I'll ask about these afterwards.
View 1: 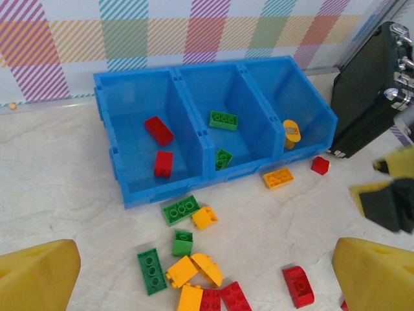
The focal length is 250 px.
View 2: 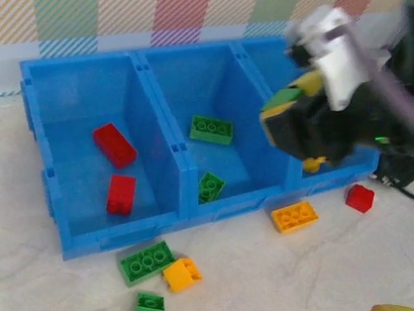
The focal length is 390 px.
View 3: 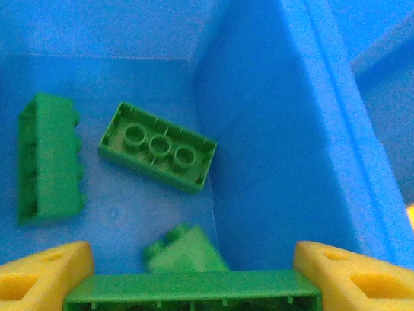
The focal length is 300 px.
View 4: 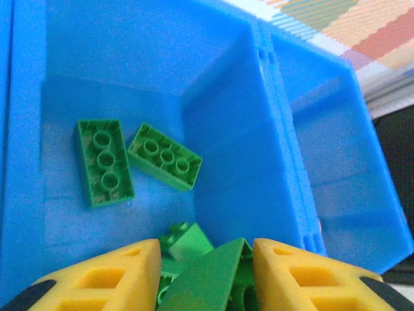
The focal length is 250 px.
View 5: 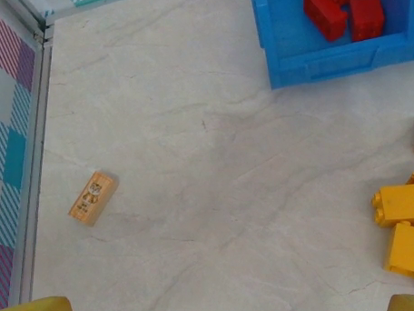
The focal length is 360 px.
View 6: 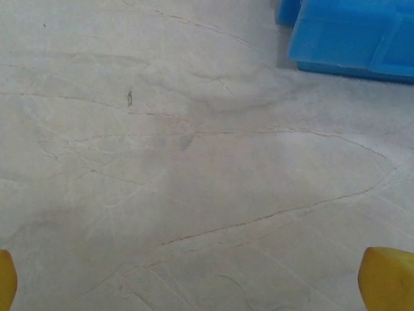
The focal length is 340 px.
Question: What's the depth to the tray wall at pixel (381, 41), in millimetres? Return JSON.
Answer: {"result_mm": 162}

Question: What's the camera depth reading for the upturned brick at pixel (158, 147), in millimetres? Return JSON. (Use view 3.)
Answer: {"result_mm": 180}

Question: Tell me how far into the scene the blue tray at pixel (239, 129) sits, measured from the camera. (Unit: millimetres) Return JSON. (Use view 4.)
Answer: {"result_mm": 200}

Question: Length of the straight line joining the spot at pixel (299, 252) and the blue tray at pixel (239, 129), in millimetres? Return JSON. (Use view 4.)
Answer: {"result_mm": 133}

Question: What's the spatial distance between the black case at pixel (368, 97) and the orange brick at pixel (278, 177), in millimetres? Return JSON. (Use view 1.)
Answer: {"result_mm": 244}

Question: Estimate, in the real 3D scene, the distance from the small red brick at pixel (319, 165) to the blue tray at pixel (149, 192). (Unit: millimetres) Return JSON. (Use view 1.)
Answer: {"result_mm": 397}

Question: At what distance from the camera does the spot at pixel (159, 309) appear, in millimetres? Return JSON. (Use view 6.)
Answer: {"result_mm": 128}

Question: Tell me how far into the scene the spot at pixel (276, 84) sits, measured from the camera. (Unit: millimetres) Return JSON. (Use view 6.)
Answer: {"result_mm": 197}

